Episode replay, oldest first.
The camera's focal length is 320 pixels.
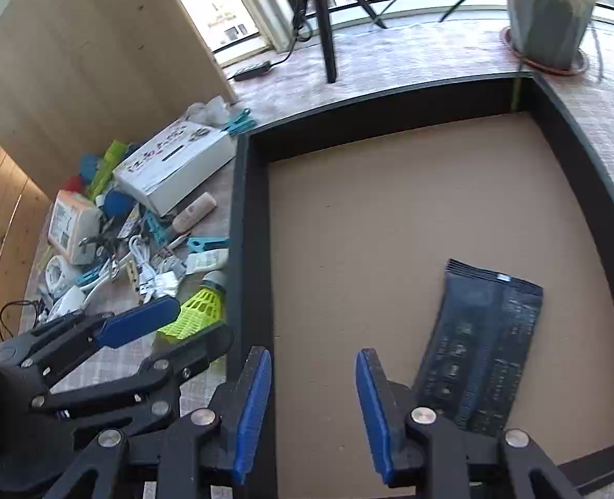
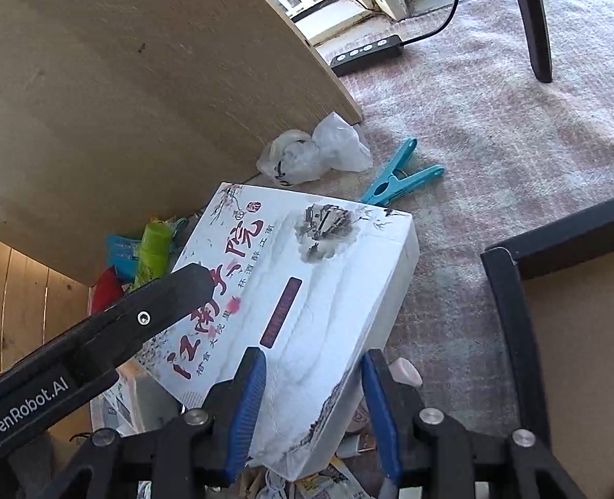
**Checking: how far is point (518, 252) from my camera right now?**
10.9 centimeters

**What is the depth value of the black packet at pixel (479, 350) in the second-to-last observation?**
18.6 centimeters

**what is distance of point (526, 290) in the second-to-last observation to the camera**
19.5 centimeters

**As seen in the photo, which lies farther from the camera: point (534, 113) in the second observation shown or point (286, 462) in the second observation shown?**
point (534, 113) in the second observation shown

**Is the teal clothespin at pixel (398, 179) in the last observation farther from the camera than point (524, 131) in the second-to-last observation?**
no

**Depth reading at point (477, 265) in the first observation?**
22.4 centimeters

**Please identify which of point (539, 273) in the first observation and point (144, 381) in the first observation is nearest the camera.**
point (144, 381) in the first observation

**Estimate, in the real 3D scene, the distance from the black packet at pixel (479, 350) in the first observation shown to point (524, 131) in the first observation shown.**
22.5 centimeters

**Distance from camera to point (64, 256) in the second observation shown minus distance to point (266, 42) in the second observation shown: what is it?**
23.1 centimeters

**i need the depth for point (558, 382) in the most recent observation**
11.5 centimeters

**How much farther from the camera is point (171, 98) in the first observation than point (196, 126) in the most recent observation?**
18.7 centimeters

